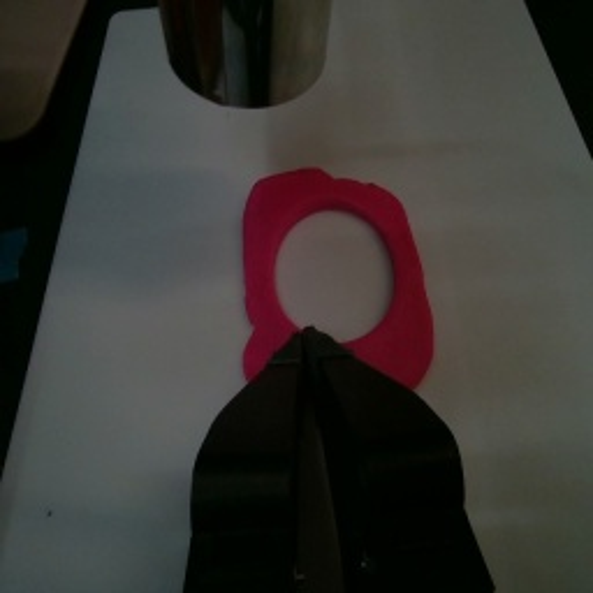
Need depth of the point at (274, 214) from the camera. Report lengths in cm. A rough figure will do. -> Maybe 16 centimetres.
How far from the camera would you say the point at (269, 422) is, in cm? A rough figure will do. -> The depth is 9 centimetres.
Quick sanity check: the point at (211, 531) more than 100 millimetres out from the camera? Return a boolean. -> False
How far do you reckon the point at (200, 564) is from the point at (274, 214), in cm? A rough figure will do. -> Approximately 11 centimetres.
